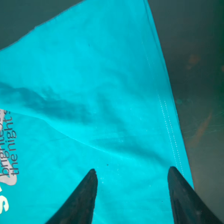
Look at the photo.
the stitched hem at (169, 124) left or right of hand: right
jaw tips to the stitched hem at (169, 124) forward along the gripper's axis (cm): 9
